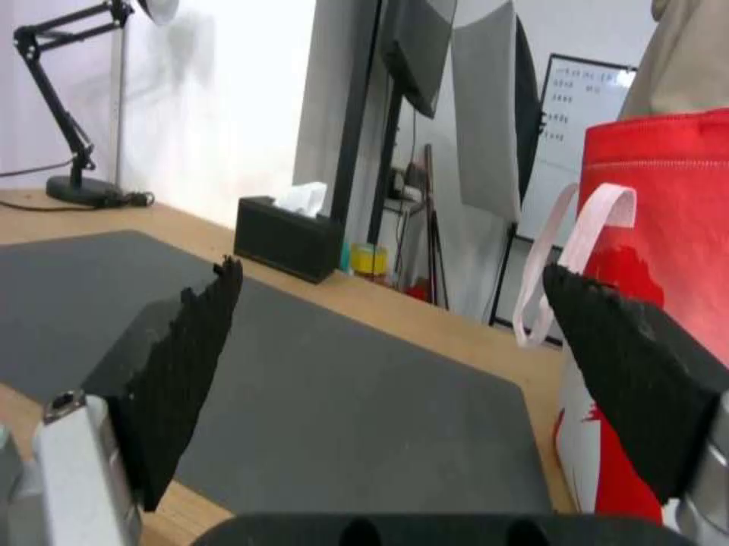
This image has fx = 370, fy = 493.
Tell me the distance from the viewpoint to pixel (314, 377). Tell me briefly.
It's about 473 millimeters away.

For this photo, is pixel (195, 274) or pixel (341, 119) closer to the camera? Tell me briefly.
Pixel (195, 274) is nearer.

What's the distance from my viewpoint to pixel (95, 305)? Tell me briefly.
It's 479 millimeters away.

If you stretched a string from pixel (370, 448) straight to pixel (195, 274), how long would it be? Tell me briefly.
It comes to 420 millimeters.

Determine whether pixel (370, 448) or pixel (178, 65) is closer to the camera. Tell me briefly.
Pixel (370, 448), I think.

